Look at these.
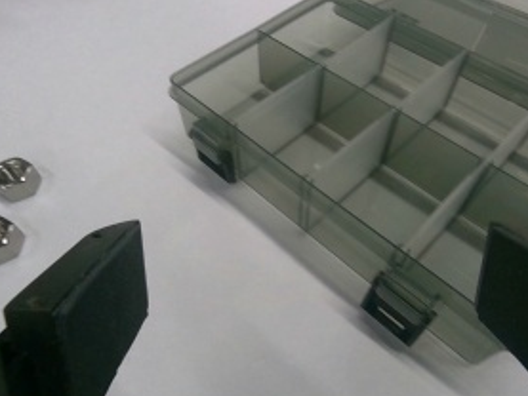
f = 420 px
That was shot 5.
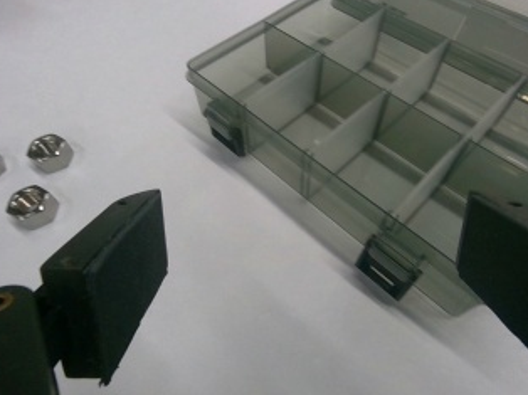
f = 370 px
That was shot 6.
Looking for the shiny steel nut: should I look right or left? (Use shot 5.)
left

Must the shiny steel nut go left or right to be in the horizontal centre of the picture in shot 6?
right

